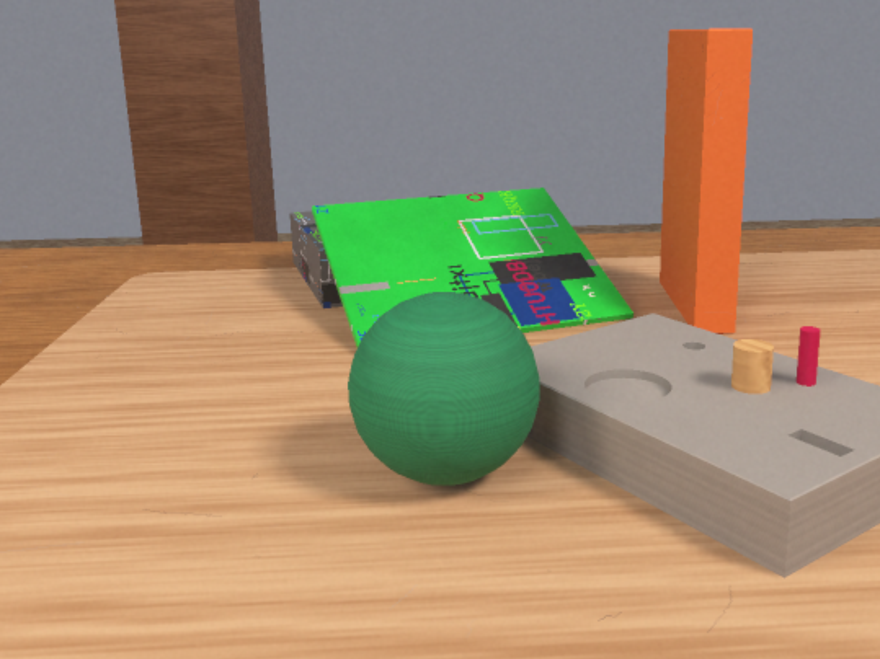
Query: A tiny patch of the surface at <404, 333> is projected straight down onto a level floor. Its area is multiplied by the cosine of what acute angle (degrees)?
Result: approximately 38 degrees
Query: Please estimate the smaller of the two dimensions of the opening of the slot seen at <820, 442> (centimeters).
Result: approximately 0.7 cm
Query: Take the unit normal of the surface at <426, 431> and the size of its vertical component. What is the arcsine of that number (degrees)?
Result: approximately 1 degree
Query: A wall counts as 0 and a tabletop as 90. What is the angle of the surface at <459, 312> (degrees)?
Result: approximately 69 degrees
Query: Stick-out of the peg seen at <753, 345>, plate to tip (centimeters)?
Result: approximately 1.4 cm
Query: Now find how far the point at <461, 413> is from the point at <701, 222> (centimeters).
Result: approximately 18.3 cm
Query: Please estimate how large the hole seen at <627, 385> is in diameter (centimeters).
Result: approximately 2.7 cm
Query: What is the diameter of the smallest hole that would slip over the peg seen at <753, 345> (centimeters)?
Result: approximately 1.2 cm
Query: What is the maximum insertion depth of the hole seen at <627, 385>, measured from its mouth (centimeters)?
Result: approximately 0.3 cm
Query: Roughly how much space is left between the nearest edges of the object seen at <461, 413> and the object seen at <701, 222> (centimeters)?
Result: approximately 13.5 cm
